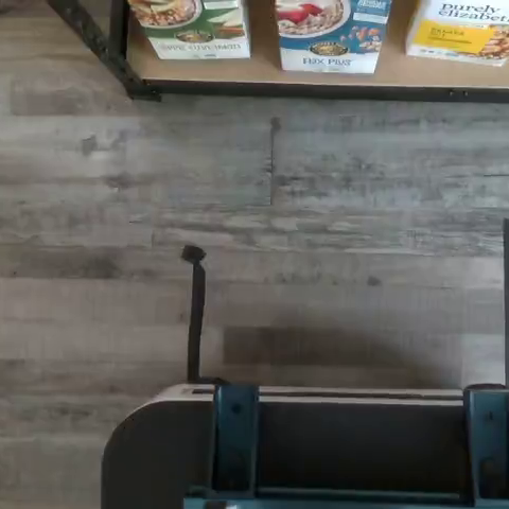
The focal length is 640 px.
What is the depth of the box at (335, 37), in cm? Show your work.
Actual size: about 12.4 cm
Edges: (280, 37), (384, 37)
Apparent size = 384 - 280 = 104 px
Distance from the camera = focal length * actual size / apparent size = 640 * 12.4 / 104 = 76.3 cm
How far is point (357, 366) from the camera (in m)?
0.94
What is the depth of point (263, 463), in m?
0.63
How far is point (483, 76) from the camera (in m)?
0.87
